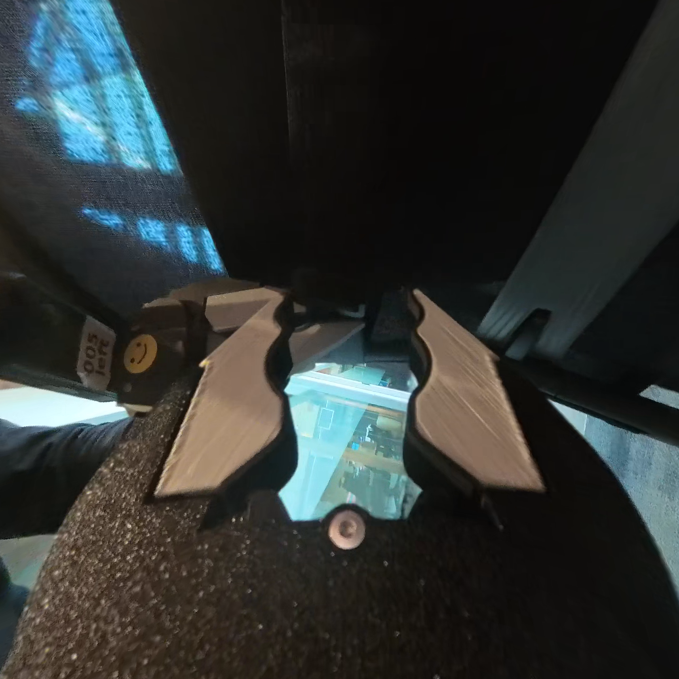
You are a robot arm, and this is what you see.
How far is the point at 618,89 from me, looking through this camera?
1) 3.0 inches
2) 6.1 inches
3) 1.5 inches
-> 2)
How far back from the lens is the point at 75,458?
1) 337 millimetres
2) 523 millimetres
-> 1)
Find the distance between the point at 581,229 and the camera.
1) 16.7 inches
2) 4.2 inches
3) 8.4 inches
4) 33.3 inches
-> 3)
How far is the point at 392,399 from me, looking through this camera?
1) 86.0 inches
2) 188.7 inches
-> 2)
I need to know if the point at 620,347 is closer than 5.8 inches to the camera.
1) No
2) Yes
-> 1)
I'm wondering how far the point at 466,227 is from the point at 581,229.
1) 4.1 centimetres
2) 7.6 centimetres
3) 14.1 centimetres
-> 2)
